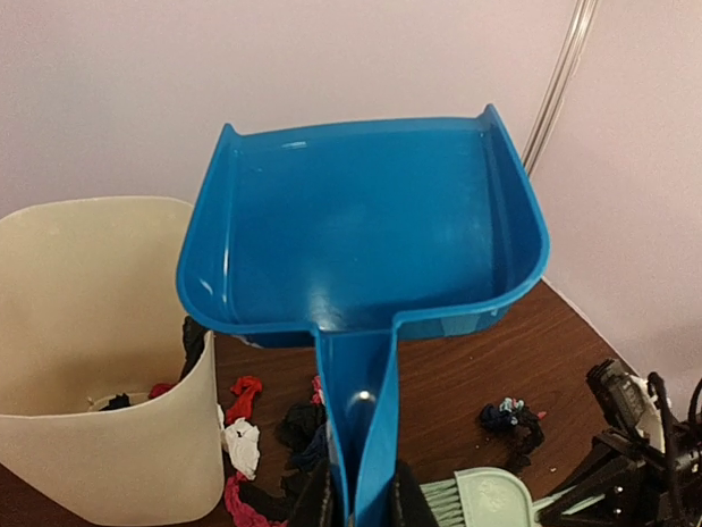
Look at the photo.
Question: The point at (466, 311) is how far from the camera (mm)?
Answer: 93

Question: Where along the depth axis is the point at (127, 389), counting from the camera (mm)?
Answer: 404

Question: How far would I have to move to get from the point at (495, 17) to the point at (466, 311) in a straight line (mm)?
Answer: 731

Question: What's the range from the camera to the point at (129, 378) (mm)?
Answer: 399

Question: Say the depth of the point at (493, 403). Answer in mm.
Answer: 514

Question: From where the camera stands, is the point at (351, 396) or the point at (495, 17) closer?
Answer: point at (351, 396)

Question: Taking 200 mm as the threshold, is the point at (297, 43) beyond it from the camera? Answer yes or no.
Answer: yes

